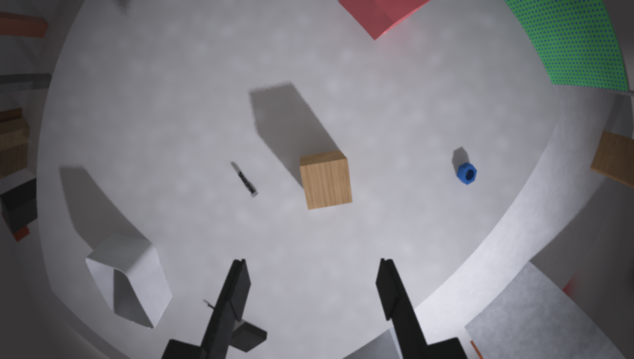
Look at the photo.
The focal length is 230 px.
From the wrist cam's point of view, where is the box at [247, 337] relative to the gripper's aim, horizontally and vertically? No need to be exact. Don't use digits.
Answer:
Left twelve centimetres and down twenty-nine centimetres.
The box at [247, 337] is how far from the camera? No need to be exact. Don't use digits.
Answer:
Thirty-three centimetres.
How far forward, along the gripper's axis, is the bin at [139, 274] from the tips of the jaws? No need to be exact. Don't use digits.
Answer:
Eight centimetres.
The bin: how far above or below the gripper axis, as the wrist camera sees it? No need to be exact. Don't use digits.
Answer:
Down eleven centimetres.
